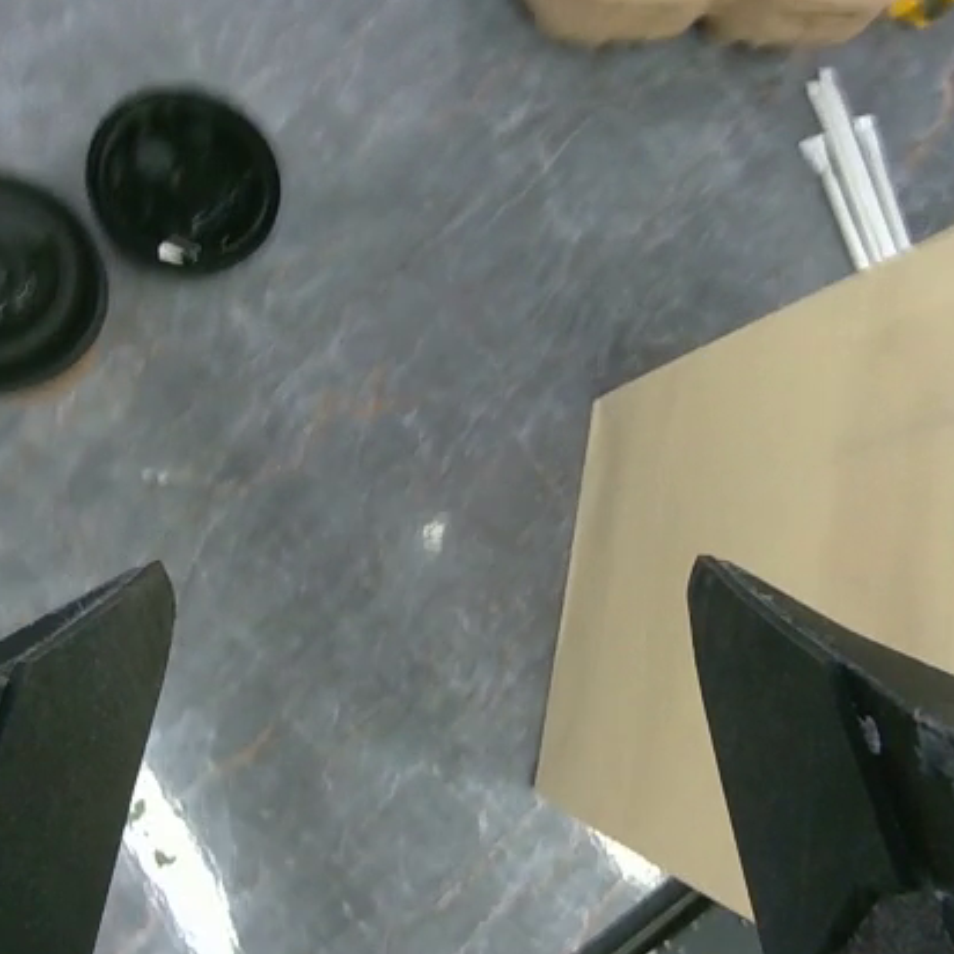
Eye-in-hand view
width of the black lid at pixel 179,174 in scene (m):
0.088
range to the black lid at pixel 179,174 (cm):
44.3
